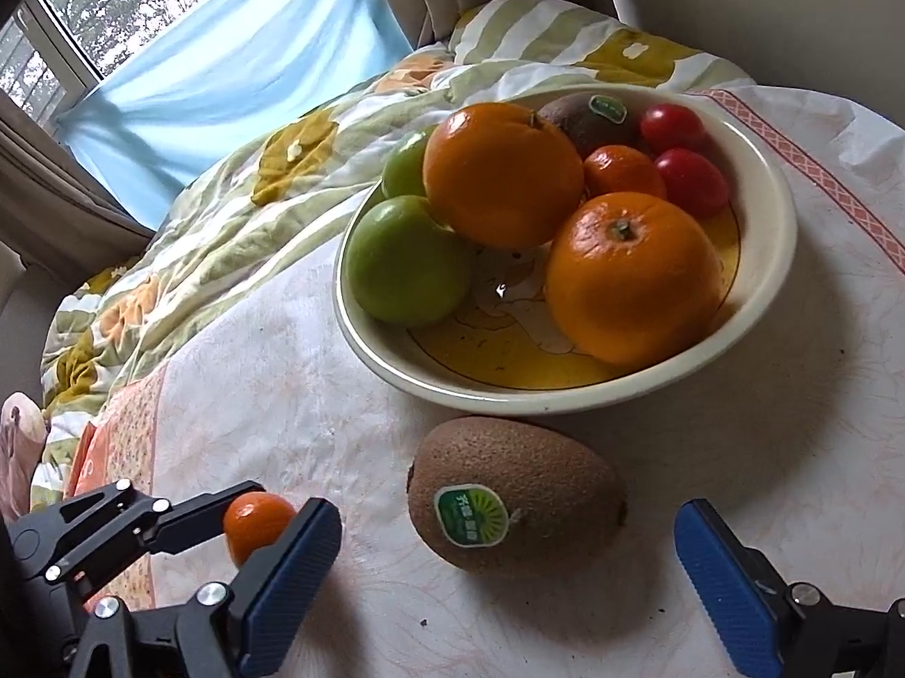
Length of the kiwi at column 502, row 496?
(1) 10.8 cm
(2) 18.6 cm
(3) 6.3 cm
3

